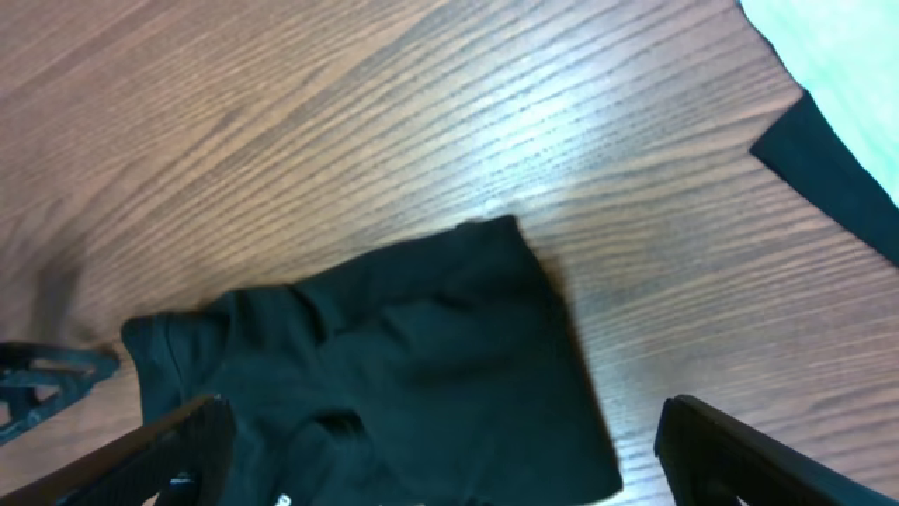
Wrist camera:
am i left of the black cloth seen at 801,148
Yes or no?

yes

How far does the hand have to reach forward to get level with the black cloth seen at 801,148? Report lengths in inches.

~6.5 in

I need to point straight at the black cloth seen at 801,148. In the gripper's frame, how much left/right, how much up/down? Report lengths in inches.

right 7.2 in, then up 0.9 in

